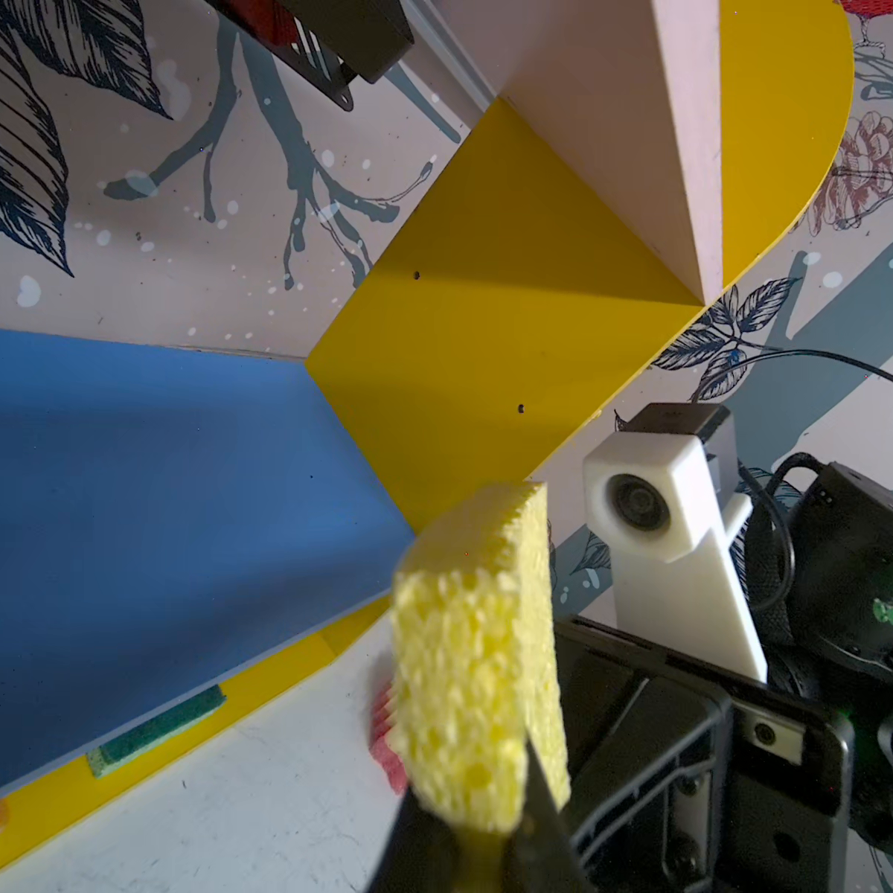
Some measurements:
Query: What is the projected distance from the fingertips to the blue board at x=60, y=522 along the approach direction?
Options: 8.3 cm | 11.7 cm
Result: 11.7 cm
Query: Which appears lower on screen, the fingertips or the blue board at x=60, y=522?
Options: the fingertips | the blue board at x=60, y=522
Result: the fingertips
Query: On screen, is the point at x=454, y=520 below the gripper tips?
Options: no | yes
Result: no
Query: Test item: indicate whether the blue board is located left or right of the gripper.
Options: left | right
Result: left
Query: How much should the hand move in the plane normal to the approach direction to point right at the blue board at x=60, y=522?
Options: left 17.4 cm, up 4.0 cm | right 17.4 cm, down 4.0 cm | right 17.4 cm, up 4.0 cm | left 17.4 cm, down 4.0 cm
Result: left 17.4 cm, down 4.0 cm
